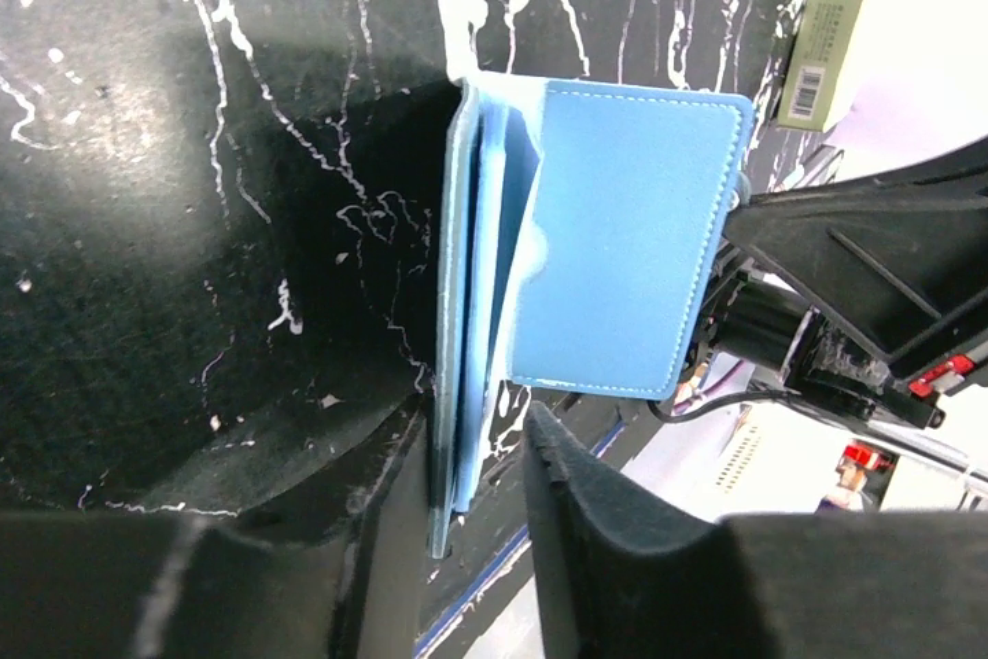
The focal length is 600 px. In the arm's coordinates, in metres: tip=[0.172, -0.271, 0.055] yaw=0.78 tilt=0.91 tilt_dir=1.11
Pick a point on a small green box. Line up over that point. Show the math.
Small green box: at (826, 65)
Where the gripper would land: (363, 343)
Gap right in the picture ~ 0.356 m
Gap up in the picture ~ 0.027 m
Picture right, in the arm's axes = (cos(yaw), sin(yaw)) = (cos(0.78), sin(0.78)) = (0.711, 0.703)
Picture up, in the arm's axes = (-sin(yaw), cos(yaw)) = (-0.703, 0.711)
Move = gap right * picture right + gap up * picture up = 0.356 * (0.711, 0.703) + 0.027 * (-0.703, 0.711) = (0.234, 0.269) m
Target = tip + move = (0.172, -0.271) + (0.234, 0.269) = (0.406, -0.002) m
Length of the move = sqrt(0.234**2 + 0.269**2) = 0.357 m
Lined up before moving (within 0.02 m)? 0.357 >= 0.02, so no
